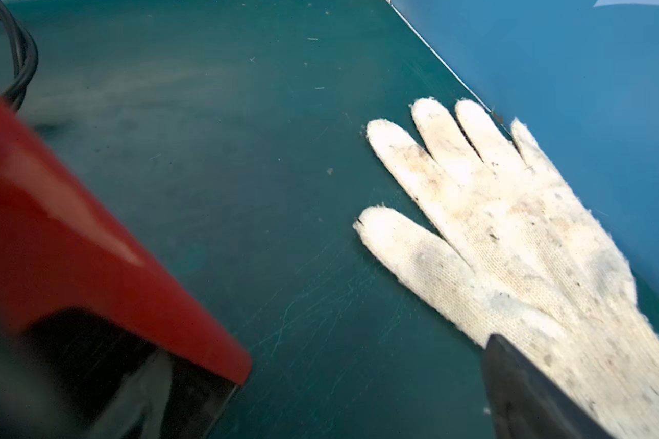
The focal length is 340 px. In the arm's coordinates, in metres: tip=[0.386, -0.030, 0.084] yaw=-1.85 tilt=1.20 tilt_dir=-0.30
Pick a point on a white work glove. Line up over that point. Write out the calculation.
White work glove: at (509, 238)
Going straight down, the gripper lands at: (307, 426)
Error right in the picture ≈ 0.128 m
Error up in the picture ≈ 0.096 m
Picture right, in the arm's axes = (cos(yaw), sin(yaw)) = (cos(-1.85), sin(-1.85)) = (-0.276, -0.961)
Picture up, in the arm's axes = (-sin(yaw), cos(yaw)) = (0.961, -0.276)
Move = error right × picture right + error up × picture up = 0.128 × (-0.276, -0.961) + 0.096 × (0.961, -0.276) = (0.057, -0.150) m
New position = tip + move = (0.386, -0.030) + (0.057, -0.150) = (0.443, -0.180) m
Distance to move = √(0.057² + (-0.150)²) = 0.160 m
Lined up already (within 0.02 m)? 0.160 ≥ 0.02, so no
